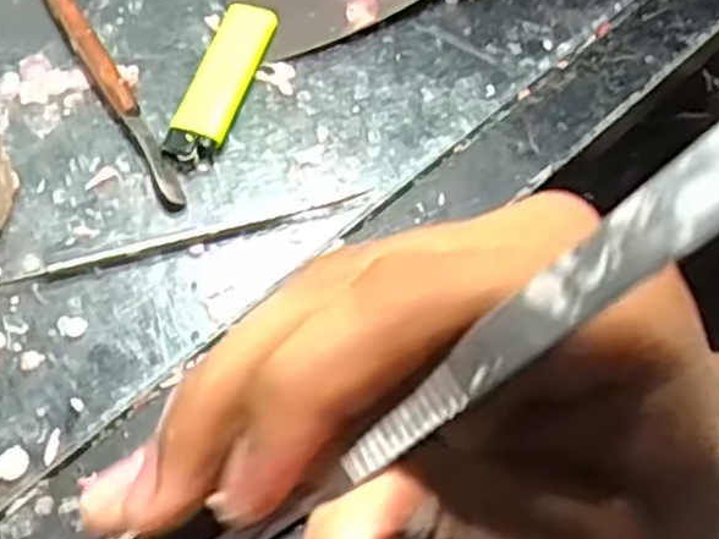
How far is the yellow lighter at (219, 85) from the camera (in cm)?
36.3
